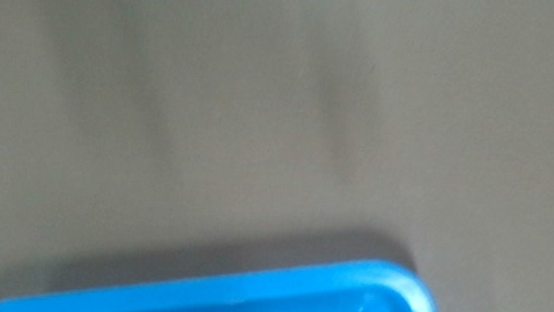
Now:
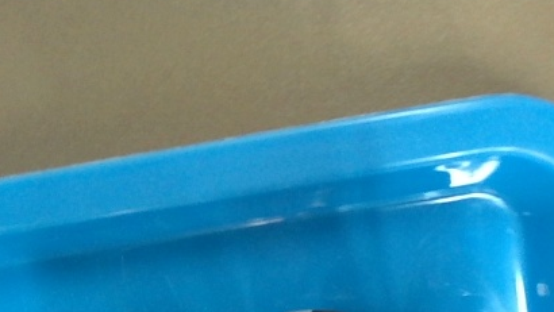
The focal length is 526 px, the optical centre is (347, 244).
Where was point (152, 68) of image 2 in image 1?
[202, 219]
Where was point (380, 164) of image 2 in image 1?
[317, 288]
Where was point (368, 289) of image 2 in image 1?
out of view
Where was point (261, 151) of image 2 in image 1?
[263, 280]
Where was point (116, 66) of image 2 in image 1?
[183, 217]
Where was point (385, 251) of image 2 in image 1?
out of view
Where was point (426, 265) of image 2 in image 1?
out of view
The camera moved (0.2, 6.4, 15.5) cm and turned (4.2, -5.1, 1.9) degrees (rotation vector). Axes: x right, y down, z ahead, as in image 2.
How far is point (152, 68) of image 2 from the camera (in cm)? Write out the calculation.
Match in image 1: (202, 219)
Lens distortion: small
Without the rotation = (202, 219) rotated by (-4.2, 5.1, -1.9) degrees = (251, 262)
Shift in y = 262 - 68 = 194 px
Pixels from centre = 262 - 244 = 18 px
Depth = (focal length * move down - pixels from centre * move ahead) / shift = (526 * 6.4 - 18 * 15.5) / 194 = (3366.4 - 279) / 194 = 3087.4 / 194 = 15.9 cm
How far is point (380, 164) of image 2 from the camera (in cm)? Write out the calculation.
Match in image 1: (317, 288)
Lens distortion: small
Without the rotation = (317, 288) rotated by (-4.2, 5.1, -1.9) degrees = (366, 327)
Shift in y = 327 - 164 = 163 px
Pixels from centre = 327 - 244 = 83 px
Depth = (focal length * move down - pixels from centre * move ahead) / shift = (526 * 6.4 - 83 * 15.5) / 163 = (3366.4 - 1286.5) / 163 = 2079.9 / 163 = 12.8 cm
